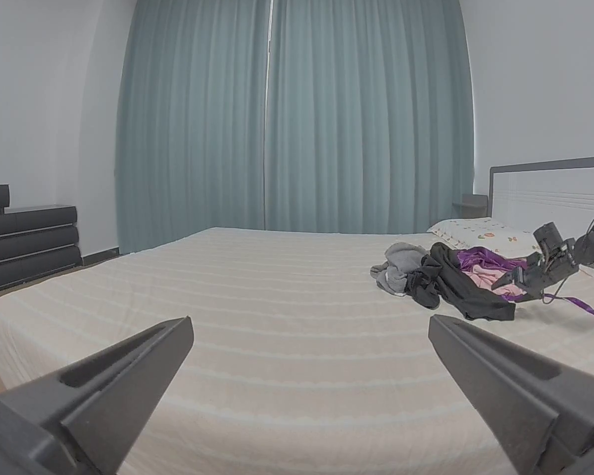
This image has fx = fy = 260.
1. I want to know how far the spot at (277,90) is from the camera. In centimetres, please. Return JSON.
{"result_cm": 185.0}
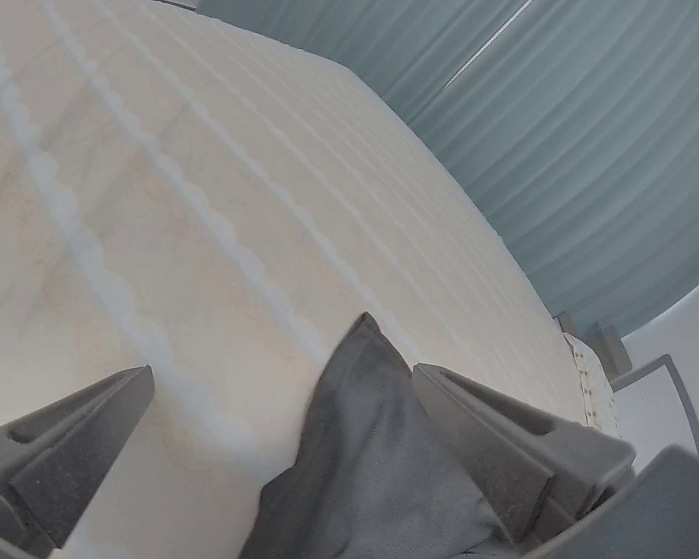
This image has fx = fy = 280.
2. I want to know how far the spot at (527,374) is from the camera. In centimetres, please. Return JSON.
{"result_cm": 48.1}
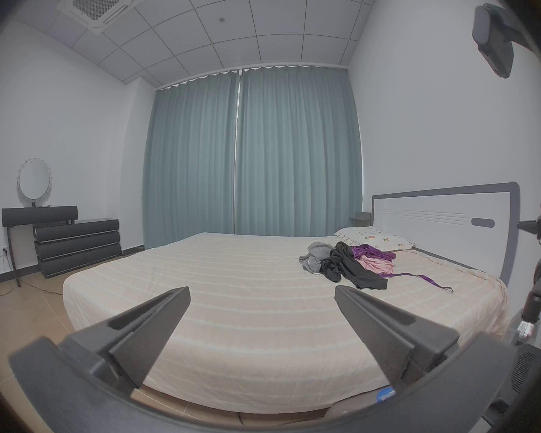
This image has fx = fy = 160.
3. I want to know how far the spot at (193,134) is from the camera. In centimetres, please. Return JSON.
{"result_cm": 199.7}
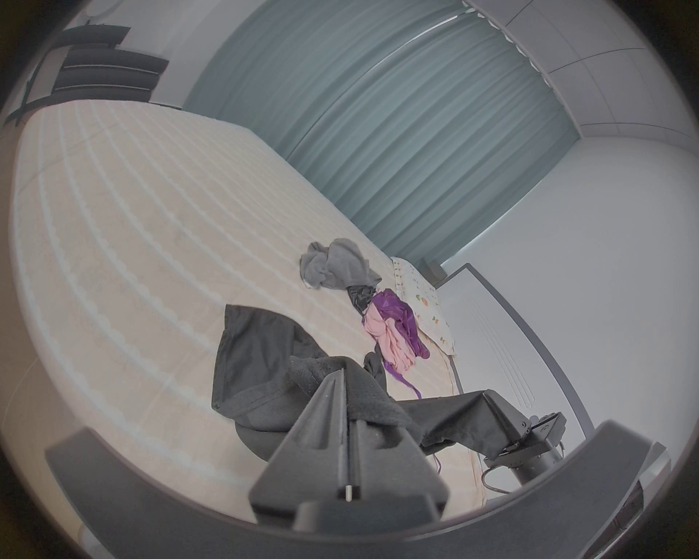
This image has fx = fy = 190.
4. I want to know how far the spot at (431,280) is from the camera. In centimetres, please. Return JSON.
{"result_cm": 153.0}
